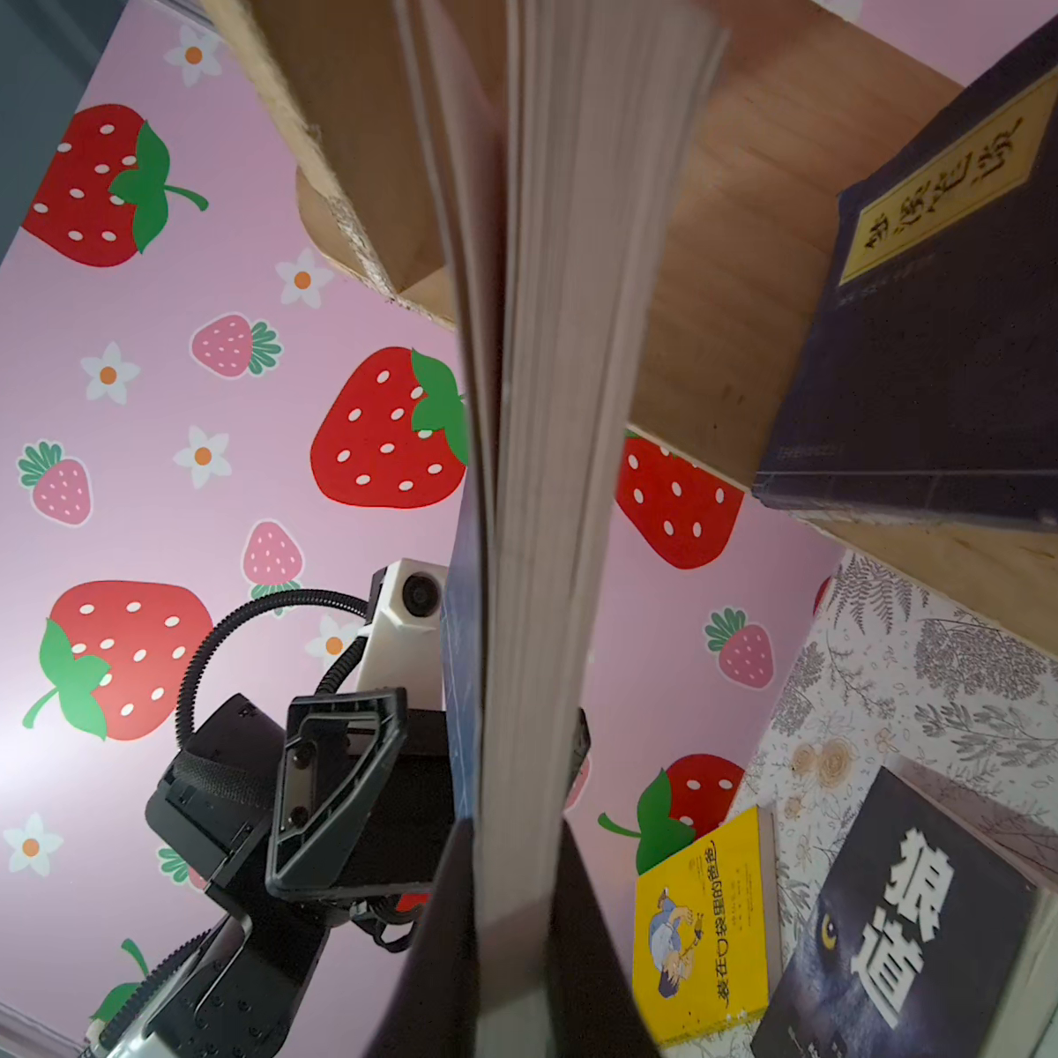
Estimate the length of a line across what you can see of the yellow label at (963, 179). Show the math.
True size ≈ 8.2 cm
Opposite edges: (843, 269), (1049, 117)
Apparent size = √((1049 − 843)² + (269 − 117)²) = 256 px
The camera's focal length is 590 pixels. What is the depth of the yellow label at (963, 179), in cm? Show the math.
Depth = focal length × true size / apparent size = 590 × 8.2 / 256 = 18.9 cm
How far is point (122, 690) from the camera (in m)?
0.650
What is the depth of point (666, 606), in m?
0.667
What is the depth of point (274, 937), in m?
0.296
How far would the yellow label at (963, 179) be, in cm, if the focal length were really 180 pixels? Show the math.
Depth = focal length × true size / apparent size = 180 × 8.2 / 256 = 5.8 cm
